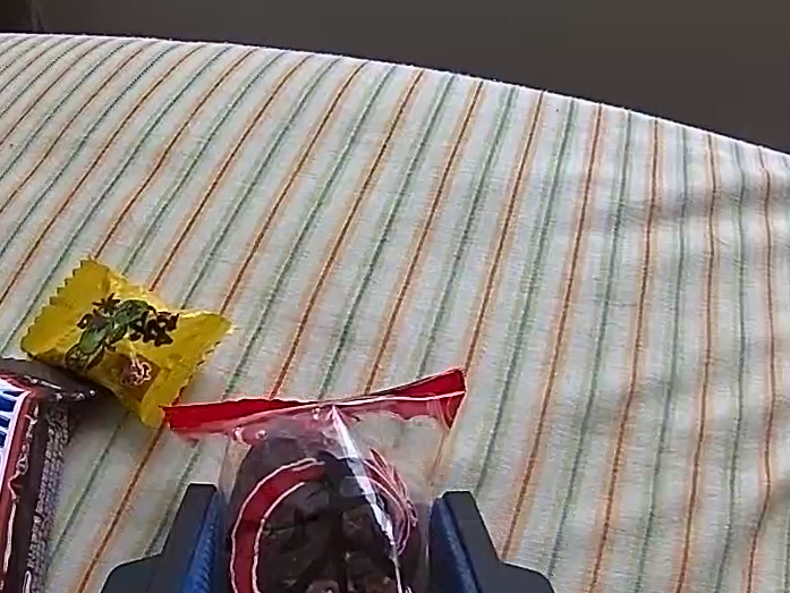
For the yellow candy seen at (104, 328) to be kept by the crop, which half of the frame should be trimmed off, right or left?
right
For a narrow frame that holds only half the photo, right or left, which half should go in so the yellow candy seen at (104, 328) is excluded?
right
